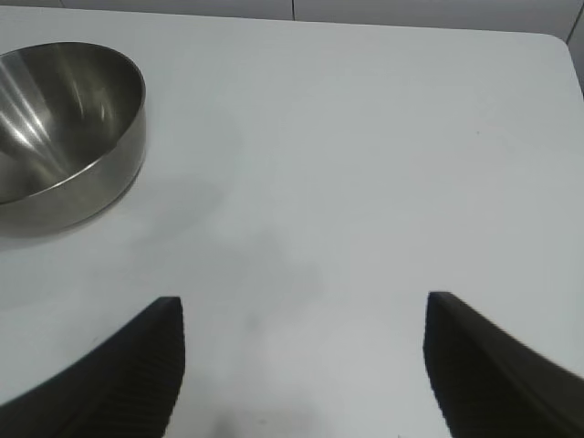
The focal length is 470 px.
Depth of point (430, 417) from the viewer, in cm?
Approximately 29.6 cm
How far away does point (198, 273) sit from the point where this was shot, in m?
Approximately 0.368 m
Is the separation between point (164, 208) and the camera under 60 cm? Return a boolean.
True
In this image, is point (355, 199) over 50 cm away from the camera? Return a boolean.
False
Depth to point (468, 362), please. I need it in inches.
Approximately 3.8 in
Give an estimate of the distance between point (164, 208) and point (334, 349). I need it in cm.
Approximately 19.4 cm
